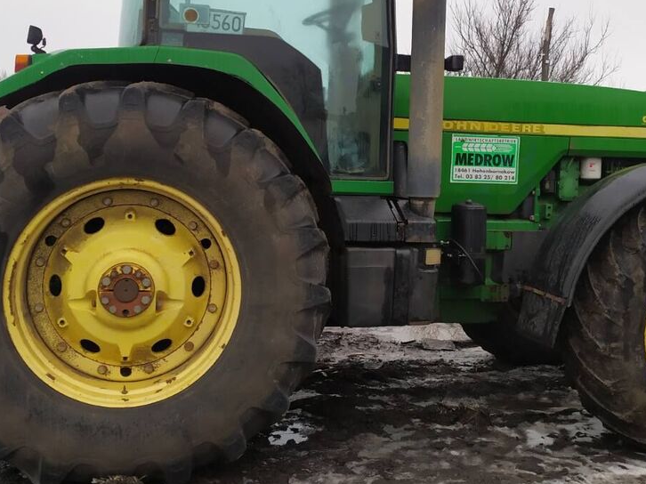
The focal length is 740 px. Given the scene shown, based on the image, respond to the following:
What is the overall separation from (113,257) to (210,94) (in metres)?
0.76

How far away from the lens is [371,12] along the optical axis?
10.7 feet

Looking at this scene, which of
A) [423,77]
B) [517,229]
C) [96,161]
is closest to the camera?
[96,161]

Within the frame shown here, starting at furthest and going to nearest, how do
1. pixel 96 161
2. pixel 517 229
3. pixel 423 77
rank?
pixel 517 229 → pixel 423 77 → pixel 96 161

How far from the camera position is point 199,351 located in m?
2.82

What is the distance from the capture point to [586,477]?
9.99 feet

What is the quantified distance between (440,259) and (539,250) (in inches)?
18.8

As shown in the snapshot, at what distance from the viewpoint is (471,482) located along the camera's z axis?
2945 millimetres

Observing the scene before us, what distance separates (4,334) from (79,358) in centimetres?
29

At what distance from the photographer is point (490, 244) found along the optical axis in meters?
3.61

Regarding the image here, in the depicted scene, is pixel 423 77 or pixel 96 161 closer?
pixel 96 161

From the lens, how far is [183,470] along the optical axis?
272 centimetres

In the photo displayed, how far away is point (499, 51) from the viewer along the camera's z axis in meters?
18.0

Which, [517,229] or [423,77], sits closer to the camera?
[423,77]

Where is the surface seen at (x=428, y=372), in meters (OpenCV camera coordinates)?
(0.65, 0.79, 4.56)

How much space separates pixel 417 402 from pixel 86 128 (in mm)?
2264

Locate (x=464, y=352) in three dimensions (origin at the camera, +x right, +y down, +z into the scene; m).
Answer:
(0.98, 0.76, 5.13)

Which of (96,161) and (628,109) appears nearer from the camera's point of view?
(96,161)

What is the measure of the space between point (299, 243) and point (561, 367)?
266 cm

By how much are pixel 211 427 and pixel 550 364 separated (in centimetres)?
271

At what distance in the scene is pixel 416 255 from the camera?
321cm

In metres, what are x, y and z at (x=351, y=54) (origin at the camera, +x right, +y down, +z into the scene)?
(0.13, -0.84, 3.27)

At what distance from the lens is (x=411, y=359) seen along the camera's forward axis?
15.9ft
